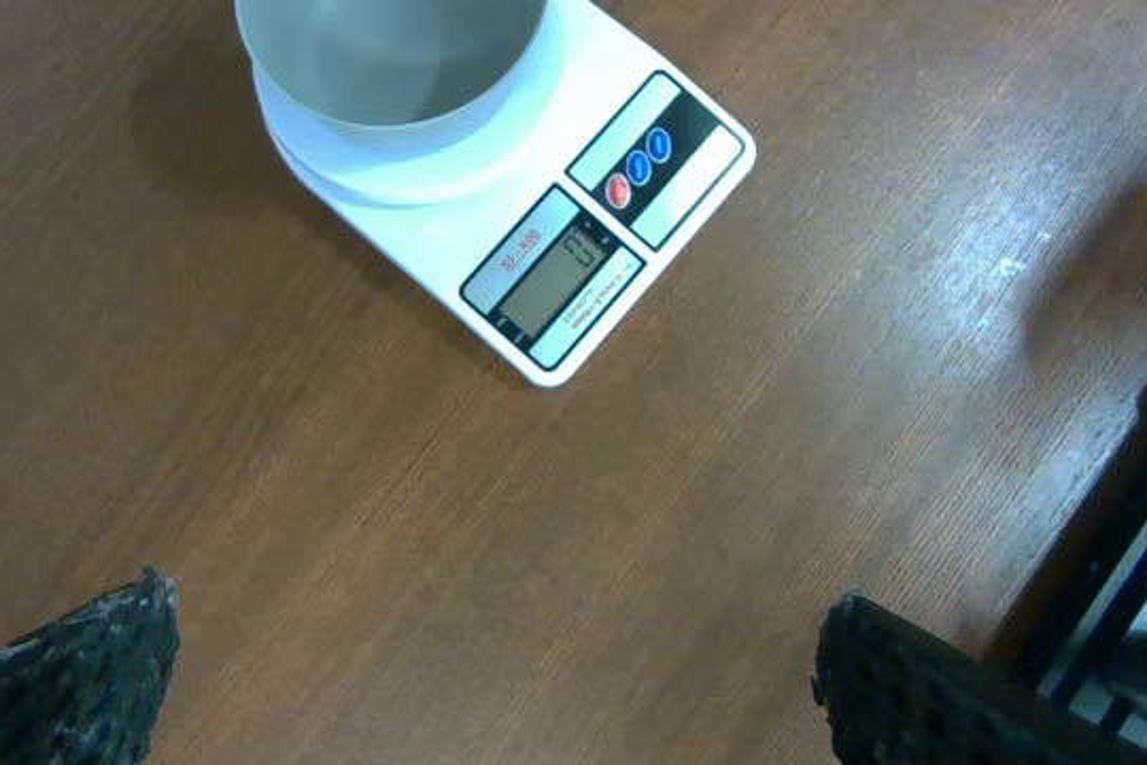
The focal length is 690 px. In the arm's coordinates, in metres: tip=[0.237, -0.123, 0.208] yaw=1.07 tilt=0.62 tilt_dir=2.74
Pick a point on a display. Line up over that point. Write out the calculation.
Display: at (576, 256)
Where the gripper would land: (537, 539)
Error right in the image ≈ 0.018 m
Error up in the image ≈ 0.125 m
Image right, in the arm's axes = (cos(yaw), sin(yaw)) = (cos(1.07), sin(1.07)) = (0.480, 0.877)
Image up, in the arm's axes = (-sin(yaw), cos(yaw)) = (-0.877, 0.480)
Move = error right × image right + error up × image up = 0.018 × (0.480, 0.877) + 0.125 × (-0.877, 0.480) = (-0.101, 0.076) m
Goal = tip + move = (0.237, -0.123) + (-0.101, 0.076) = (0.136, -0.047) m
Distance to move = √((-0.101)² + 0.076²) = 0.126 m
Lined up before moving (within 0.02 m)? 0.126 ≥ 0.02, so no
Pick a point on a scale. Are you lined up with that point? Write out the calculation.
Scale: at (534, 219)
Where the gripper would land: (537, 539)
Error right in the image ≈ -0.002 m
Error up in the image ≈ 0.140 m
Image right, in the arm's axes = (cos(yaw), sin(yaw)) = (cos(1.07), sin(1.07)) = (0.480, 0.877)
Image up, in the arm's axes = (-sin(yaw), cos(yaw)) = (-0.877, 0.480)
Move = error right × image right + error up × image up = -0.002 × (0.480, 0.877) + 0.140 × (-0.877, 0.480) = (-0.124, 0.065) m
Goal = tip + move = (0.237, -0.123) + (-0.124, 0.065) = (0.113, -0.058) m
Distance to move = √((-0.124)² + 0.065²) = 0.140 m
Lined up (within 0.02 m)? 0.140 ≥ 0.02, so no
